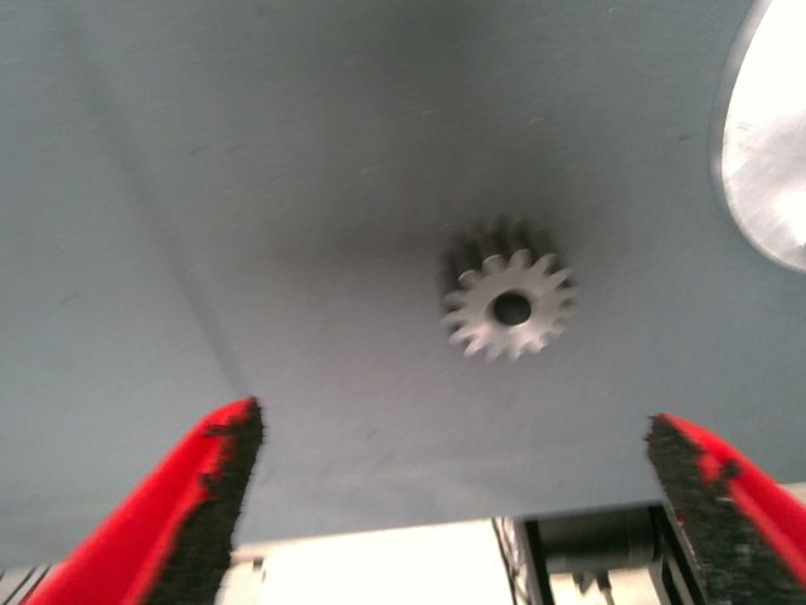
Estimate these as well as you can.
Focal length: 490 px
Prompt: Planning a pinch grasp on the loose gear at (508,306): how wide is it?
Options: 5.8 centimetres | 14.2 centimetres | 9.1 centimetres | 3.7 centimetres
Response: 3.7 centimetres

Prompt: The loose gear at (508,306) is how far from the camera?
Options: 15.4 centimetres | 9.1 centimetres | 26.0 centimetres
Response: 15.4 centimetres

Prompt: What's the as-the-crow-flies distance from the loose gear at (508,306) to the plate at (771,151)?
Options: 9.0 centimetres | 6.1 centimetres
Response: 9.0 centimetres

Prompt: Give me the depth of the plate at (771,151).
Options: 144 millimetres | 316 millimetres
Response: 144 millimetres

